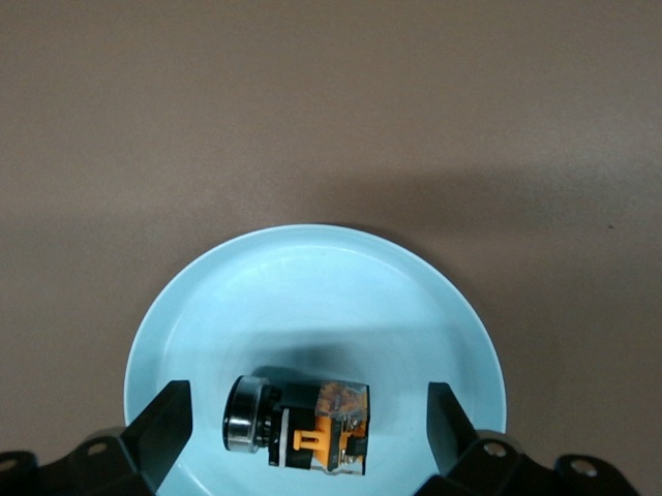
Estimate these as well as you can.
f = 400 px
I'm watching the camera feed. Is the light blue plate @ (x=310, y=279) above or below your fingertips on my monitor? In the picture, the light blue plate @ (x=310, y=279) is above the fingertips.
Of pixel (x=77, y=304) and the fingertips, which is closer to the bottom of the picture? The fingertips are nearer the bottom of the picture than pixel (x=77, y=304).
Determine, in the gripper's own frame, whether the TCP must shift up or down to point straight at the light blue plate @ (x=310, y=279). Move the gripper up.
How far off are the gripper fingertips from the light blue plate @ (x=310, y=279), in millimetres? 59 millimetres away.
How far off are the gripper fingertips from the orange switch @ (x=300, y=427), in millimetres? 22 millimetres away.
